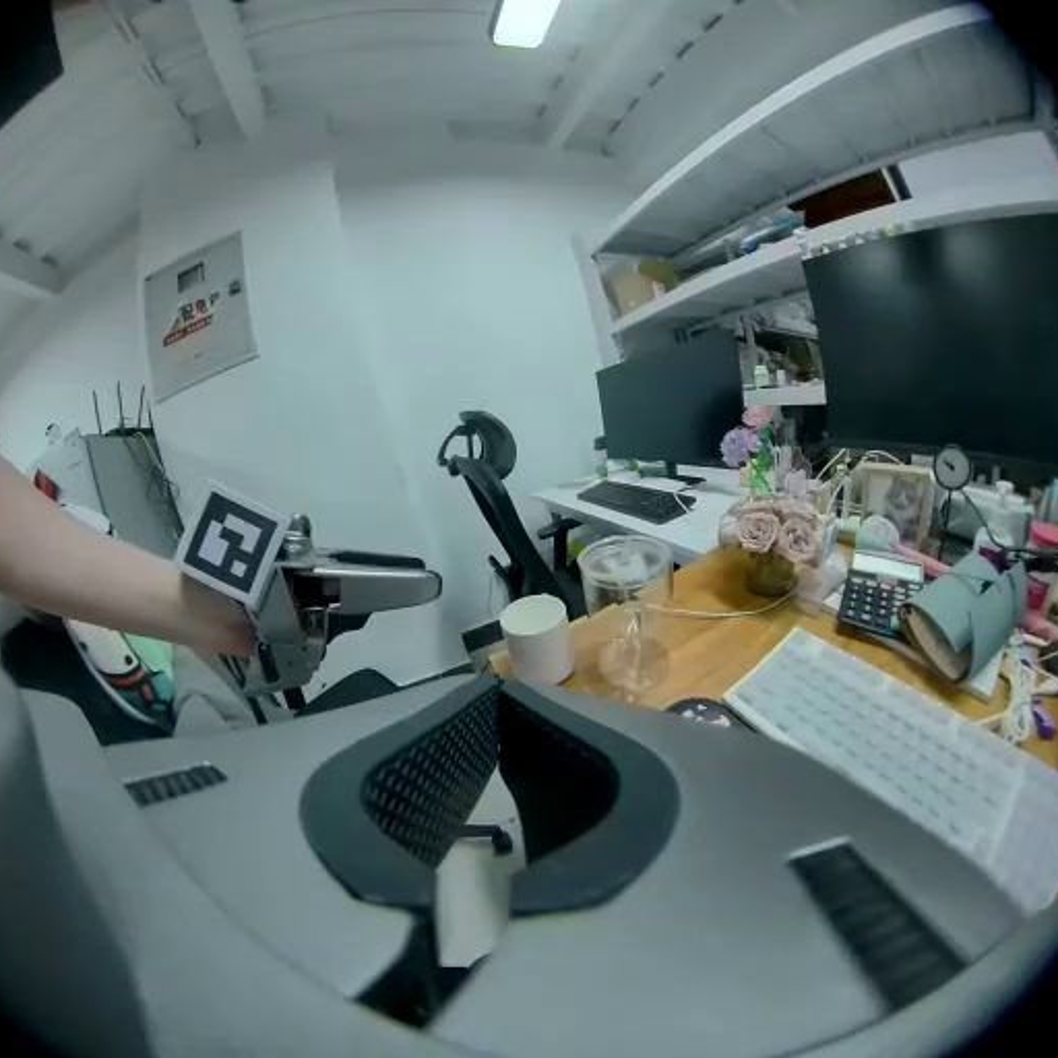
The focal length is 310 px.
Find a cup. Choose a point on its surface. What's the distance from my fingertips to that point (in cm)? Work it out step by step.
Where the fingertips would meet: pixel (484, 672), depth: about 10.7 cm
Cup: pixel (536, 637), depth: about 33.5 cm
Forward = object depth - fingertip depth = 33.5 - 10.7 = 22.8 cm
Right of the fingertips: about 4.3 cm
Down from the fingertips: about 7.1 cm
Distance = sqrt(forward^2 + right^2 + down^2) = sqrt(22.8^2 + 4.3^2 + 7.1^2) = 24.3 cm
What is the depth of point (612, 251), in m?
1.157
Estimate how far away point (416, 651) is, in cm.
130.7
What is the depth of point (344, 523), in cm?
109.7
